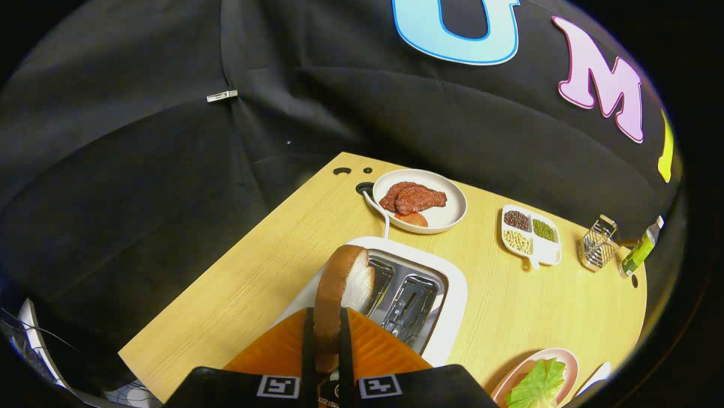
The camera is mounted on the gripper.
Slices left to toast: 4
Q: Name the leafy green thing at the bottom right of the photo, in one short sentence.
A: It is a piece of lettuce.
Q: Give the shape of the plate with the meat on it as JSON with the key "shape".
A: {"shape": "round"}
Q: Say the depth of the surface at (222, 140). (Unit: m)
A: Around 0.655m.
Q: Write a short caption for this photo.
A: Robot gripper at a kitchen-style table
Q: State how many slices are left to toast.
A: 4 slices
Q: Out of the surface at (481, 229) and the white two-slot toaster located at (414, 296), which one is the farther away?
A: The surface at (481, 229) lies farther out.
